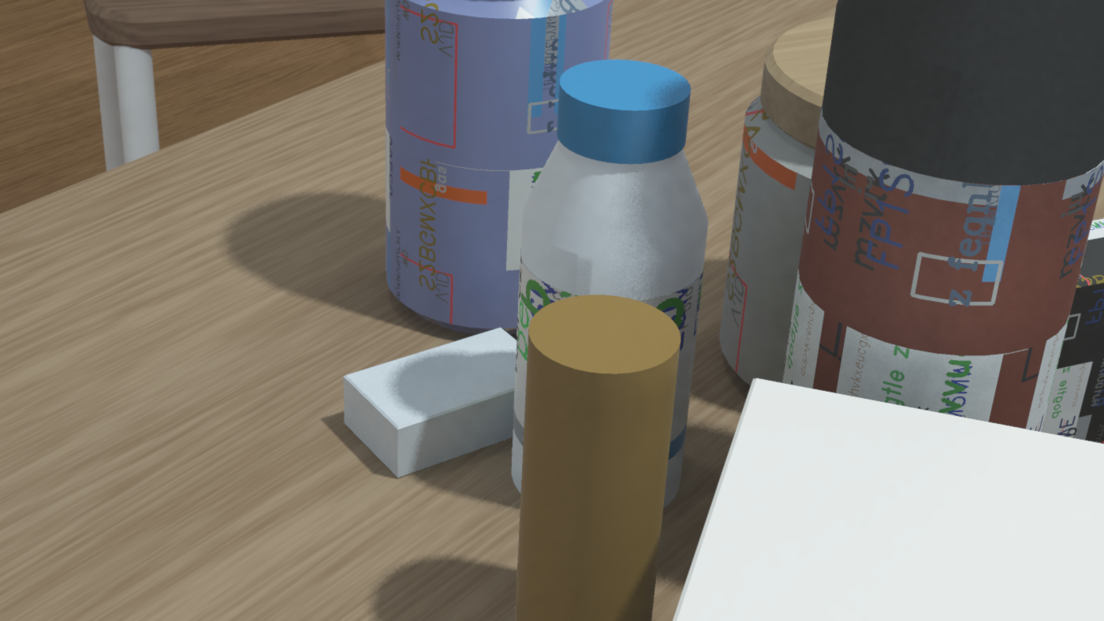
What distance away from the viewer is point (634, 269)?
1.213 ft

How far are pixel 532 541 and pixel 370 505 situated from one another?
73 millimetres

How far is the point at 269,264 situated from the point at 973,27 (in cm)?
26.9

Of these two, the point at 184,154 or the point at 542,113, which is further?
the point at 184,154

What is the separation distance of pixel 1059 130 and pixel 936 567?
91mm

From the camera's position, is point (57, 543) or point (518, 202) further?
point (518, 202)

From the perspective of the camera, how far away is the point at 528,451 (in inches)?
13.42

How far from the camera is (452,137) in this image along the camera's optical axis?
1.461ft

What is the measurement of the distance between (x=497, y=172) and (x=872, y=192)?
143mm

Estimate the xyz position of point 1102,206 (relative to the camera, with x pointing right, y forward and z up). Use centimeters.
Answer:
(19.6, 57.8, 3.7)

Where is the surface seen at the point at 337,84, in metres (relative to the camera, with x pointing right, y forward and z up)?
(-0.085, 0.640, 0.089)

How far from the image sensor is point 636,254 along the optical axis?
0.37 metres

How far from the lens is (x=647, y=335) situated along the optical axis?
333mm

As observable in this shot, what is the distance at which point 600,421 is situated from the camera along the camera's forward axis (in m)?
0.33

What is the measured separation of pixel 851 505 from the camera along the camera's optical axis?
30.0 cm

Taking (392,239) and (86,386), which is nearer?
(86,386)

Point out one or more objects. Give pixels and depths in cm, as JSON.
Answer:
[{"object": "block", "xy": [435, 402], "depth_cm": 42.1}]

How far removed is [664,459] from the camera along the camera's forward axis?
34.1 cm
